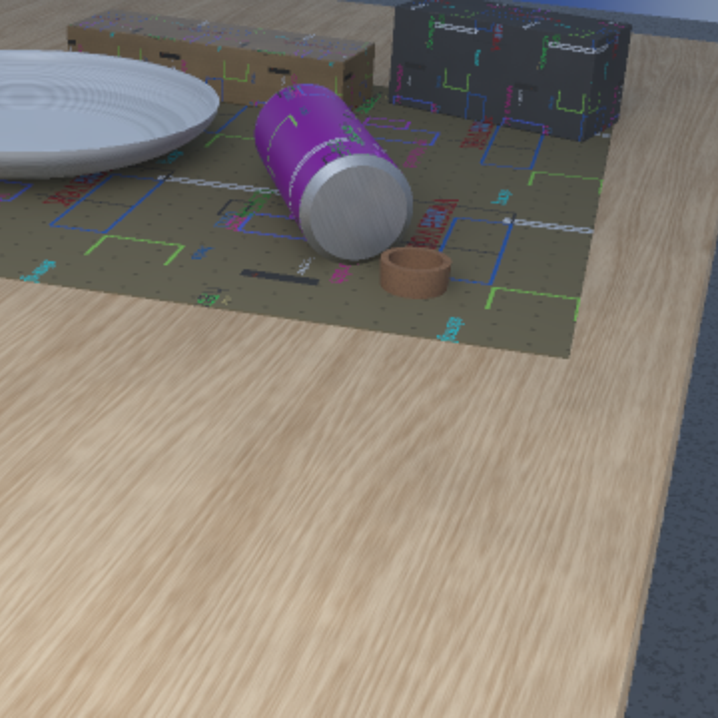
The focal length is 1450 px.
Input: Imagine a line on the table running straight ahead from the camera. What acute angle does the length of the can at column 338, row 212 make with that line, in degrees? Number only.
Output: 15
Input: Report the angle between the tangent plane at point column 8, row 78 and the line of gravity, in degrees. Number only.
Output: 58
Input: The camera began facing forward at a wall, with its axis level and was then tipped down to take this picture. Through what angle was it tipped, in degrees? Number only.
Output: 25
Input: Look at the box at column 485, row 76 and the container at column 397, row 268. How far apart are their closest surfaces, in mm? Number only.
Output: 258
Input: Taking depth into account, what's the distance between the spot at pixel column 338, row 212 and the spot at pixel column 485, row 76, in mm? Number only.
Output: 282
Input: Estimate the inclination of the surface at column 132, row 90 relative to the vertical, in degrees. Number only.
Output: 59
